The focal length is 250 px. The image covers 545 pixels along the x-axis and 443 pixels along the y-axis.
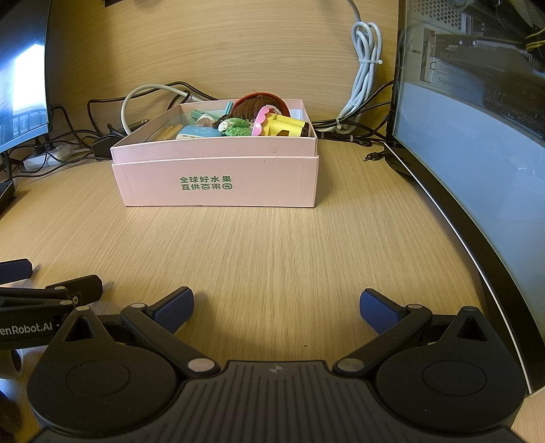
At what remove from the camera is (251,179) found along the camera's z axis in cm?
21.2

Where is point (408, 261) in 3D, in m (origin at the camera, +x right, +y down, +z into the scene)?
(0.104, 0.026, 0.177)

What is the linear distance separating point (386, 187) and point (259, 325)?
0.214 meters

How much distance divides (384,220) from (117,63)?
1.628 ft

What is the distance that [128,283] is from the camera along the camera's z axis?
159mm

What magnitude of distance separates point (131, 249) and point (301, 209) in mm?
154

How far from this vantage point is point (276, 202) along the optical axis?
22.3 cm

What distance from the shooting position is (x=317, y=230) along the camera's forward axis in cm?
20.6

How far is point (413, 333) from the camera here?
67mm

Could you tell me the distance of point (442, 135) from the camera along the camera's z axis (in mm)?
197

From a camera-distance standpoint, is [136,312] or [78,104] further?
[78,104]

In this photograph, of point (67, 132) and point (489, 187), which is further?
point (67, 132)

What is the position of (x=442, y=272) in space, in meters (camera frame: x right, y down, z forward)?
(0.133, 0.034, 0.167)

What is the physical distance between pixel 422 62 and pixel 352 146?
7.04 inches

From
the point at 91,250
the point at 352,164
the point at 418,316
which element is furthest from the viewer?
the point at 352,164

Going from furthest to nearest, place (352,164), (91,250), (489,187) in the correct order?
(352,164) → (91,250) → (489,187)

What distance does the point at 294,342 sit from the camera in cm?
13.0

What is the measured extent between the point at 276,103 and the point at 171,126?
14.7 cm

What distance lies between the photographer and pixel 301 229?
0.207m

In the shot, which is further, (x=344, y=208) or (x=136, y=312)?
(x=344, y=208)

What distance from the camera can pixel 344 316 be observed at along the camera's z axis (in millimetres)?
143

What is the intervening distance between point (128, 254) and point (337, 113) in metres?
0.365

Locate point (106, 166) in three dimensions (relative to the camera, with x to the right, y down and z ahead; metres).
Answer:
(-0.266, -0.098, 0.328)
